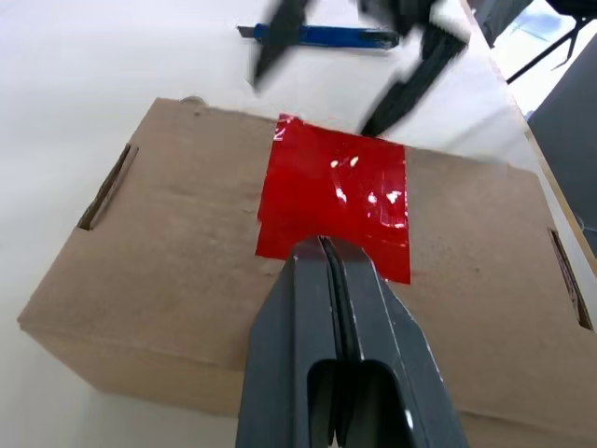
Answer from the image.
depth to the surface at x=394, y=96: 0.181m
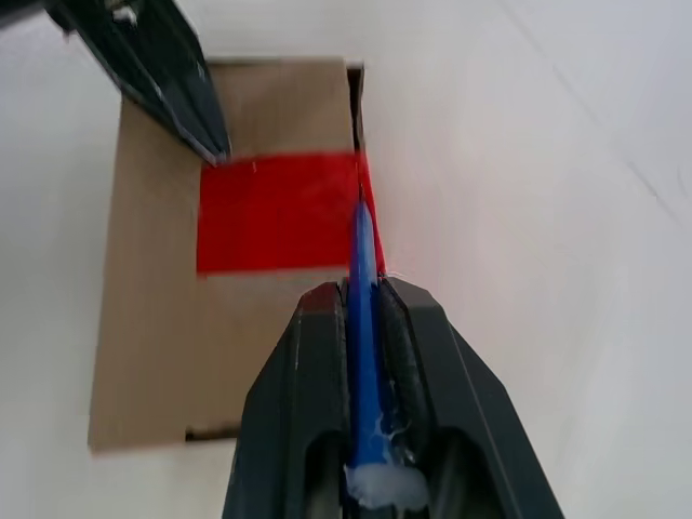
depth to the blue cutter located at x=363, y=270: 0.093m
